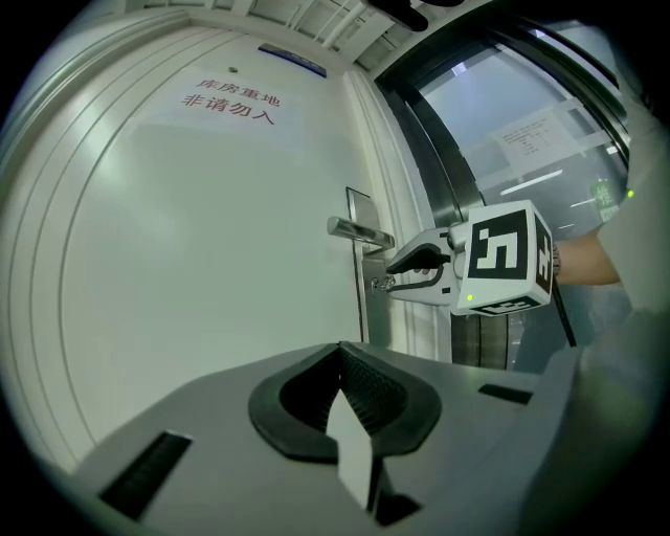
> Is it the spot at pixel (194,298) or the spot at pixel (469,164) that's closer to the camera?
spot at pixel (194,298)
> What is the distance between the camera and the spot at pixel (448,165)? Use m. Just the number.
0.537
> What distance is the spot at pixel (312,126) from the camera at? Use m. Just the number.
0.288
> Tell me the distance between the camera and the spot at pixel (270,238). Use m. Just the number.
0.200
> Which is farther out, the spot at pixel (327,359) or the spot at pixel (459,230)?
spot at pixel (459,230)
